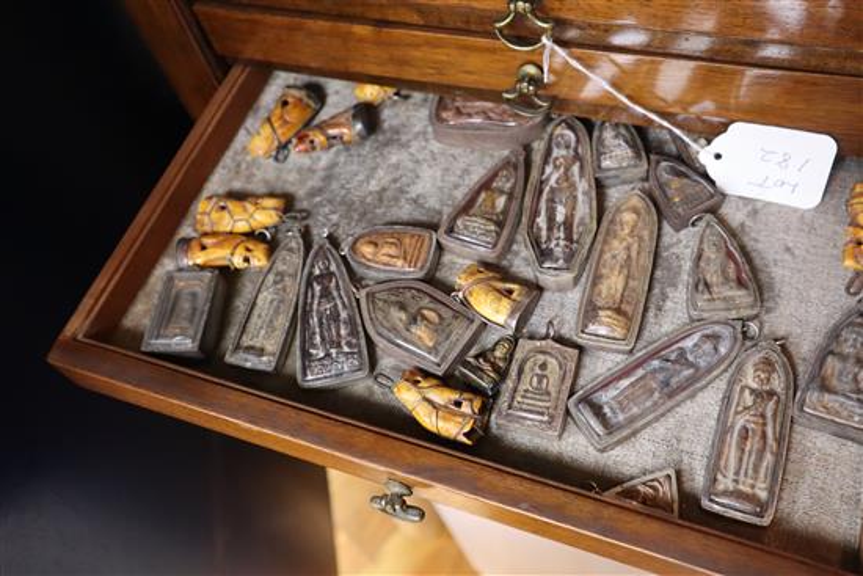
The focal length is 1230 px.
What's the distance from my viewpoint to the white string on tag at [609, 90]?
About 46.2 centimeters.
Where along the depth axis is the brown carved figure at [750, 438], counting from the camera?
About 42.8 centimeters.
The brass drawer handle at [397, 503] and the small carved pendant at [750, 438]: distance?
About 12.8 centimeters.
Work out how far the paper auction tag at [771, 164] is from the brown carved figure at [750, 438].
About 10.6 centimeters.
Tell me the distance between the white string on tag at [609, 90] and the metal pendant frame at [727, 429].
About 13.3 centimeters.
